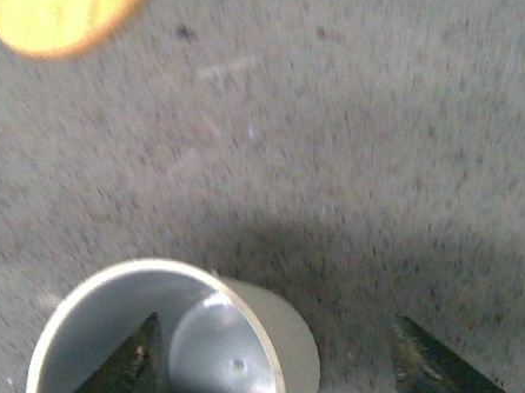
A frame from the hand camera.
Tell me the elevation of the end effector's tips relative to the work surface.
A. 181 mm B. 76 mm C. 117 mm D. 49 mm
C.
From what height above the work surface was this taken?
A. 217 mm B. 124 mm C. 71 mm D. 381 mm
A.
